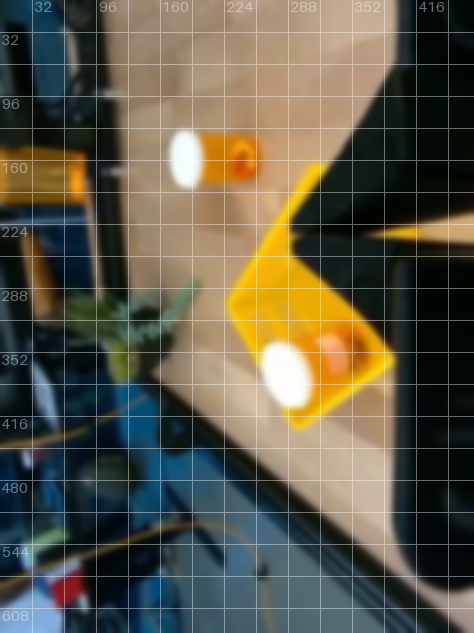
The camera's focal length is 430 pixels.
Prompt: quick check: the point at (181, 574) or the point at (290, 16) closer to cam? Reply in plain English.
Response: The nearer one is the point at (290, 16).

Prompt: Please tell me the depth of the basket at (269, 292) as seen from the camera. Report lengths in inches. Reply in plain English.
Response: Roughly 14 inches from the viewpoint.

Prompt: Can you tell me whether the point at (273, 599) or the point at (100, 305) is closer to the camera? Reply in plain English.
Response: Pretty sure it's the point at (100, 305).

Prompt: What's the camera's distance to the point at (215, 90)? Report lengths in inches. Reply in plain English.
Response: 15 inches.

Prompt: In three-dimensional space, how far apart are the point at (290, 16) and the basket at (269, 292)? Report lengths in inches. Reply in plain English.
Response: Around 8 inches.

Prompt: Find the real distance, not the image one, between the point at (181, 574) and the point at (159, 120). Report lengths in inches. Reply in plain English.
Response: Approximately 145 inches.

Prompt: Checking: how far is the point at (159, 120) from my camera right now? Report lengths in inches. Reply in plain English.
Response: 19 inches, roughly.

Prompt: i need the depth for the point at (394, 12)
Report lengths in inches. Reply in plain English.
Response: Around 9 inches.

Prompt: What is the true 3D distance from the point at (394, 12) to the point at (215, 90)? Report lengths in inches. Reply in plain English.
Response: Around 8 inches.

